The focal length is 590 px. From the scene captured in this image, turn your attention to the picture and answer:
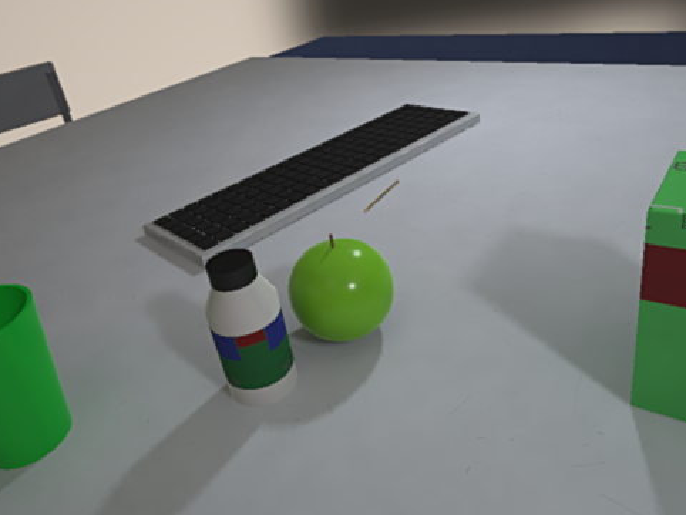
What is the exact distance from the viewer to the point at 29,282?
23.62 inches

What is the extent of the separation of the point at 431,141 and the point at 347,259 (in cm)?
37.7

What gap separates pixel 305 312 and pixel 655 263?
21.4cm

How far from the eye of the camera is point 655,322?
309mm

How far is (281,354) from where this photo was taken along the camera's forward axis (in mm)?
384

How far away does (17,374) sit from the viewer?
35.1 cm

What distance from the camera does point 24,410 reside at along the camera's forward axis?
0.36 metres

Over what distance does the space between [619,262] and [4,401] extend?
439mm

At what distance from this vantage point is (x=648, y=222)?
0.28 m

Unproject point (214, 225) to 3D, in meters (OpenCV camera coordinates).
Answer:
(-0.132, -0.033, 0.605)

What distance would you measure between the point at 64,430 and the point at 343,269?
21.4cm

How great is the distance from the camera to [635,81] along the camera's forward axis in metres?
0.83

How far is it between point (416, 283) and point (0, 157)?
0.89 m

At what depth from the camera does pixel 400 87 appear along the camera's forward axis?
100.4 centimetres

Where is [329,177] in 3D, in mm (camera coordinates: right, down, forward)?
(-15, -91, 667)

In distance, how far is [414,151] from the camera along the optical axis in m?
0.72

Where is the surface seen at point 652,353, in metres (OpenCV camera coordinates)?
(0.164, 0.051, 0.320)
